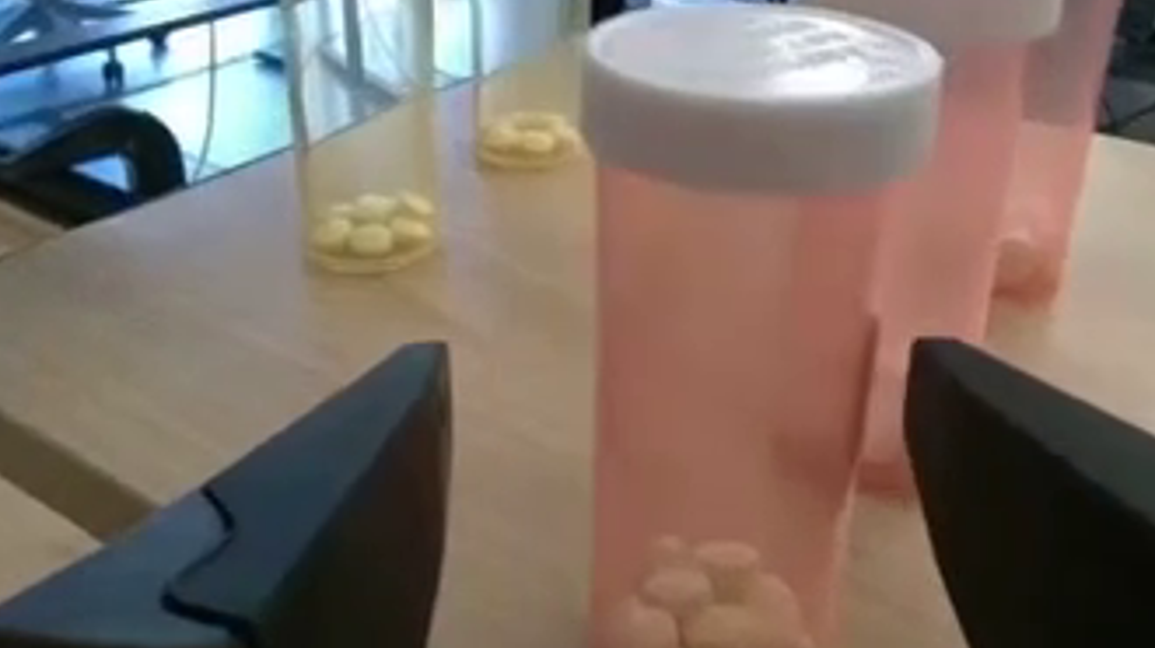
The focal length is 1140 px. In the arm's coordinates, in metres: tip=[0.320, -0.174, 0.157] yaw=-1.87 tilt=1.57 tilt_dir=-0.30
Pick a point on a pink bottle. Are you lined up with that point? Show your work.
Pink bottle: at (736, 383)
Where the gripper would land, going straight down: (691, 596)
Error right in the image ≈ 0.001 m
Error up in the image ≈ -0.020 m (measured parallel to the ground, though from here the point appears above the landing spot)
Image right, in the arm's axes = (cos(yaw), sin(yaw)) = (cos(-1.87), sin(-1.87)) = (-0.295, -0.956)
Image up, in the arm's axes = (-sin(yaw), cos(yaw)) = (0.956, -0.295)
Move = error right × image right + error up × image up = 0.001 × (-0.295, -0.956) + (-0.020) × (0.956, -0.295) = (-0.019, 0.005) m
Goal = tip + move = (0.320, -0.174) + (-0.019, 0.005) = (0.301, -0.169) m
Distance to move = √((-0.019)² + 0.005²) = 0.01965 m
Lined up (within 0.02 m)? 0.01965 < 0.02, so yes
